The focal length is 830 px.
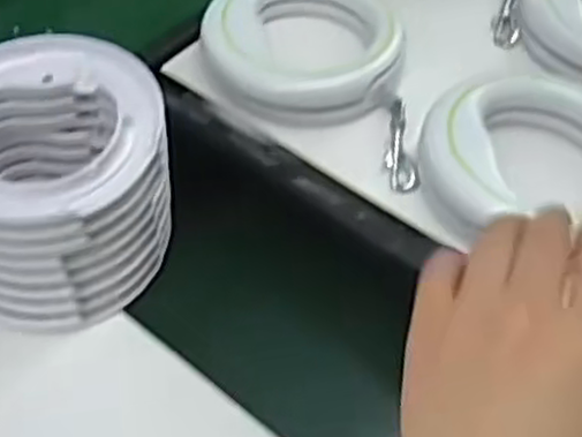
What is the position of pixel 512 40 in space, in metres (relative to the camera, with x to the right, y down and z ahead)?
(0.157, -0.126, 0.572)

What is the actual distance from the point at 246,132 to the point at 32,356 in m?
0.193

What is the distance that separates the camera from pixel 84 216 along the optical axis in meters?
0.438

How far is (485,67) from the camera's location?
0.572 metres

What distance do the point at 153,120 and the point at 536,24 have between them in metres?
0.277

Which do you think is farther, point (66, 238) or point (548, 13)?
point (548, 13)

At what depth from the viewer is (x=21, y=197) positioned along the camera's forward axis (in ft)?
1.443

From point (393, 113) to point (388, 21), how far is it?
6.9 cm

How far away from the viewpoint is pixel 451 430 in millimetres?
280

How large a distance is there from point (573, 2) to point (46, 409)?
439 millimetres

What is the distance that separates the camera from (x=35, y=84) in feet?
1.617

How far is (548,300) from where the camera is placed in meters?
0.291

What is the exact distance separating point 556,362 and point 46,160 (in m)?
0.354

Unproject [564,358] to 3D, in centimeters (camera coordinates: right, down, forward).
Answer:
(8.8, 4.4, 27.5)

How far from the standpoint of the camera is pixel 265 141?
50.2 cm

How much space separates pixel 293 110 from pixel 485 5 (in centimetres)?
18.7

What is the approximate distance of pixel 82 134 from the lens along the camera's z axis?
0.525 meters

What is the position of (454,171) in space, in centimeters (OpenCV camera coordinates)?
(9.3, -2.8, 46.7)

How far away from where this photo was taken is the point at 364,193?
48.8 centimetres
